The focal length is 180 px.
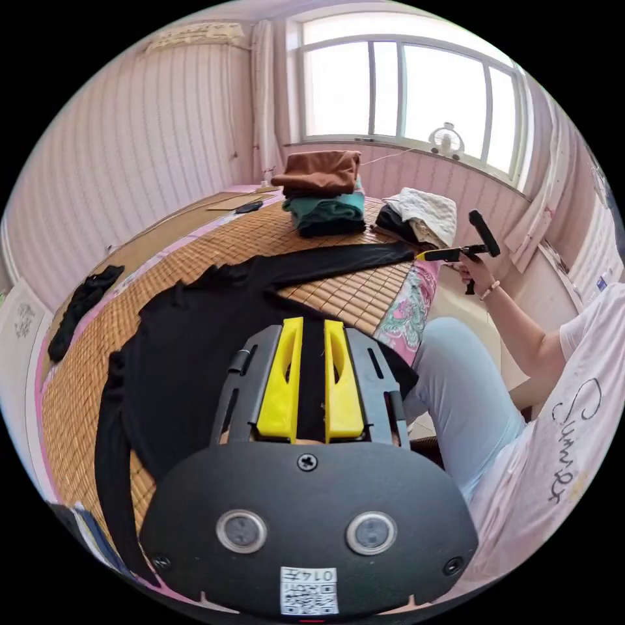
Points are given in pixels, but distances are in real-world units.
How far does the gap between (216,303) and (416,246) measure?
69.8 centimetres

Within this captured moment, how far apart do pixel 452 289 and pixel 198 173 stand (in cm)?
275.2

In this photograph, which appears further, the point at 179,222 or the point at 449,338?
the point at 179,222

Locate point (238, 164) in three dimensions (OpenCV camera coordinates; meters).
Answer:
(-0.902, -1.819, 1.585)

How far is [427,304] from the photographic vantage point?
45.7 centimetres

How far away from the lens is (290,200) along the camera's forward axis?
607 millimetres

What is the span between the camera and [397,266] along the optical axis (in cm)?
52.1

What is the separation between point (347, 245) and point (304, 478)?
2.097ft

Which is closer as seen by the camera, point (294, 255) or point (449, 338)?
point (449, 338)

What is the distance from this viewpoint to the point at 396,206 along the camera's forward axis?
0.624m

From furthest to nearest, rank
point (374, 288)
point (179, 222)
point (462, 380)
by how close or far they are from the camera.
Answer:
1. point (179, 222)
2. point (374, 288)
3. point (462, 380)

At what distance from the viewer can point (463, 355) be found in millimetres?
313

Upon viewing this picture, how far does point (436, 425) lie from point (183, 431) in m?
0.538

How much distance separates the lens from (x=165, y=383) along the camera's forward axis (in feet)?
0.962

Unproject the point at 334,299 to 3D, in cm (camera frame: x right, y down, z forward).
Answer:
(4.6, -4.6, 43.4)

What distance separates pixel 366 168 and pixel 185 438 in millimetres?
2070

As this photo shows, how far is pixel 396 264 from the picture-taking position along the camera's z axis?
1.733 ft

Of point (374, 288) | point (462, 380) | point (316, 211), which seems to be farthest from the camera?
point (316, 211)

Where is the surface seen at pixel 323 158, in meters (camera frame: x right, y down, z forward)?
(0.036, -0.655, 0.578)

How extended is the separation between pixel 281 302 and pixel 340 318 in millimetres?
140

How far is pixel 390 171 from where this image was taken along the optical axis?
1.235 m

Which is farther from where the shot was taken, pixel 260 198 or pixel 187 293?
pixel 260 198

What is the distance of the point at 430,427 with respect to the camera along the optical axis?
66.2cm
